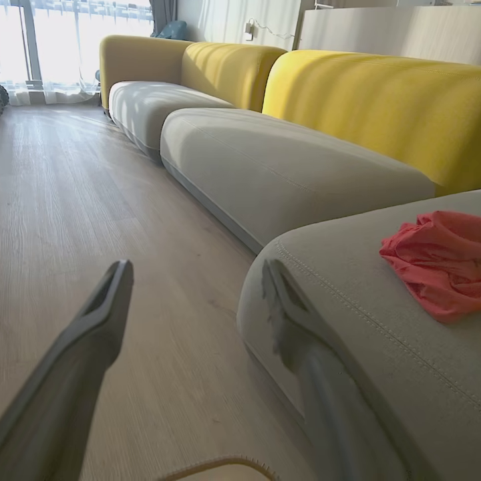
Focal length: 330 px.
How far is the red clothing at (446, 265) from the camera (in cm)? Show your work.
Actual span ≈ 14.4 cm
Endpoints: (434, 318), (459, 212)
Span in pixels = √((459 - 434)² + (318 - 212)²) = 109 px
Distance from the camera = focal length × actual span / span in pixels = 330 × 14.4 / 109 = 43.6 cm
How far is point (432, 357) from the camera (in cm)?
37.5
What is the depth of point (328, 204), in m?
0.849
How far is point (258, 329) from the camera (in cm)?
59.6
